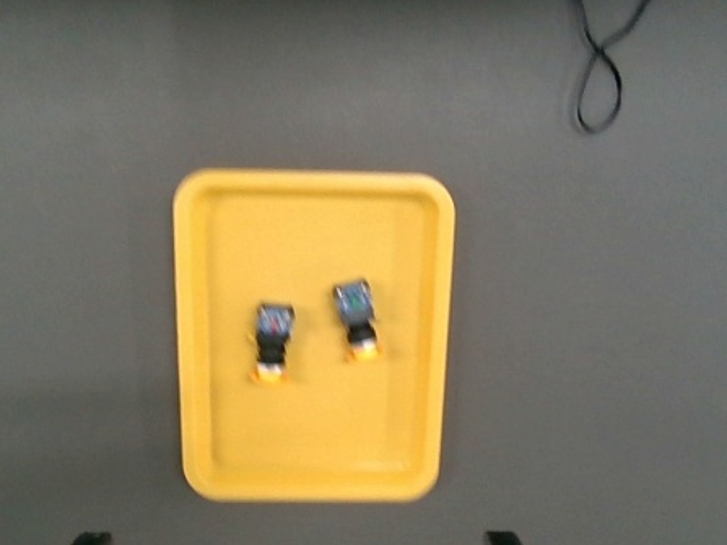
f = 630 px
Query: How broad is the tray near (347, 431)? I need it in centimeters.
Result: roughly 26.6cm
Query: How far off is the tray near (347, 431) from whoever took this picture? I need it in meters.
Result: roughly 0.678m
